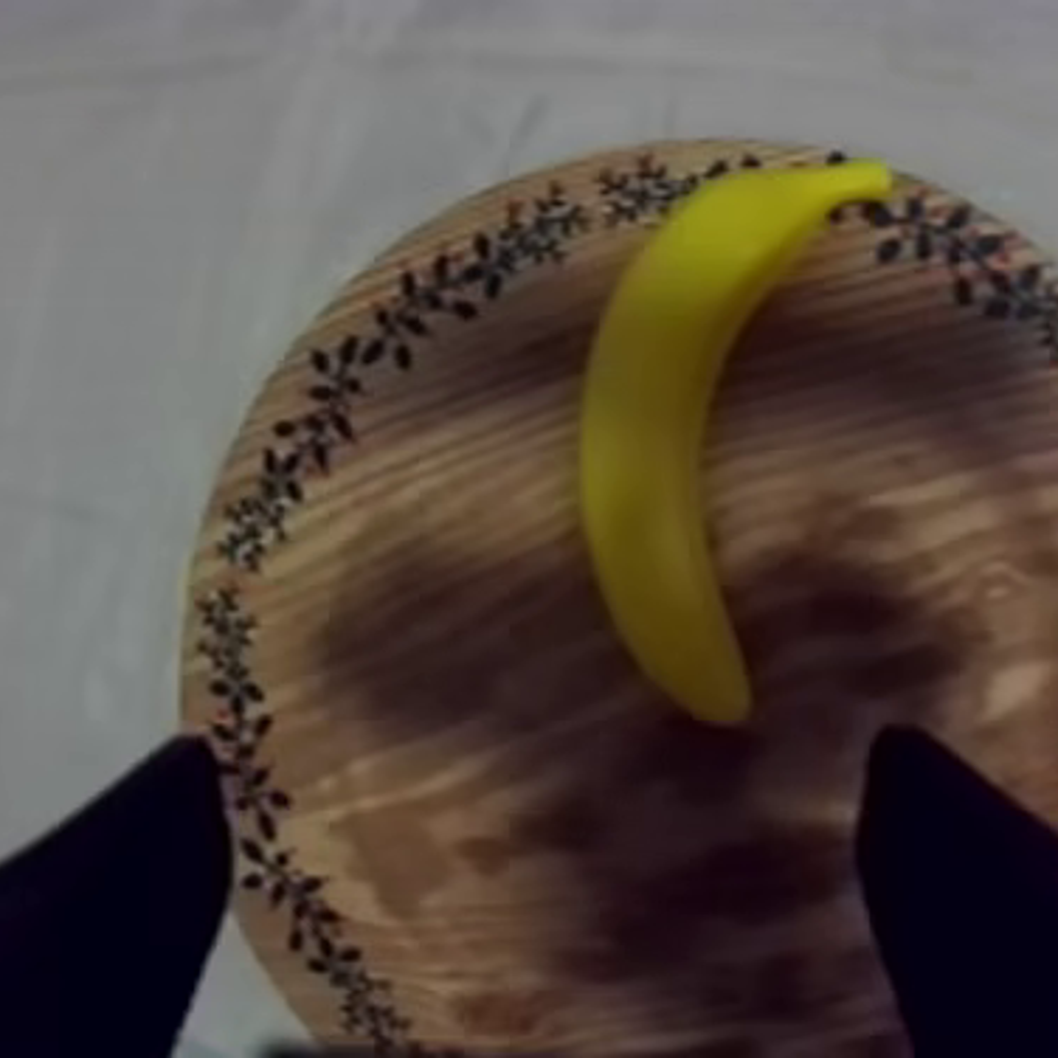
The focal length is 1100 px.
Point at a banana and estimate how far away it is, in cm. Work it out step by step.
Pixel: (735, 232)
Endpoints: (635, 658), (766, 172)
Size in pixels = √((766 - 635)² + (658 - 172)²) = 503 px
Real size ≈ 12.7 cm
Distance = focal length × real size / size in pixels = 1100 × 12.7 / 503 = 27.8 cm
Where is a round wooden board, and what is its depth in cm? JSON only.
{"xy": [544, 862], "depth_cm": 29.7}
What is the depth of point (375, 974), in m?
0.302
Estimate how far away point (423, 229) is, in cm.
30.6
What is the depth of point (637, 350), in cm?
26.0
